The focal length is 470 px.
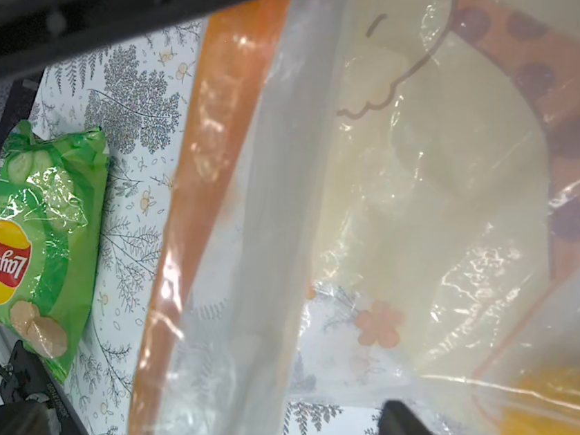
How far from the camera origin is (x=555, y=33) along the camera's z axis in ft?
0.830

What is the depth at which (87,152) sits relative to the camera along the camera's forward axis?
0.404m

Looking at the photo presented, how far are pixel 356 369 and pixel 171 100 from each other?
25.1cm

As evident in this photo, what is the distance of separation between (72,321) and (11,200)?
4.82 inches

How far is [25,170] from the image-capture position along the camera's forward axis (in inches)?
15.84

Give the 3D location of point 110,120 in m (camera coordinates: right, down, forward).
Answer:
(-0.183, -0.092, 0.443)

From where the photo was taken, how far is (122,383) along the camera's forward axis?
1.318 ft

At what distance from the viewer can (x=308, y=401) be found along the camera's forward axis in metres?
0.311

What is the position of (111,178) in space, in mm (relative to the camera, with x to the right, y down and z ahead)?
(-177, -35, 435)

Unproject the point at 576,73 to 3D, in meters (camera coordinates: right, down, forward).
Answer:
(0.135, -0.067, 0.247)

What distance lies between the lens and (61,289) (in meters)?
0.401

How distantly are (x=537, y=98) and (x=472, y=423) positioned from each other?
0.155 m

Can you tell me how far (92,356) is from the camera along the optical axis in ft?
1.398

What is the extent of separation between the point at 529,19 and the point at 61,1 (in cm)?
26.3

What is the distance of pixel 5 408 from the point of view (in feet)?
1.417

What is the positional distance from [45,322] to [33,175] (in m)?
0.126

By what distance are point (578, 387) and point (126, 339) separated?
316mm

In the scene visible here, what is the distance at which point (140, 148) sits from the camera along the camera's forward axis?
1.362 ft
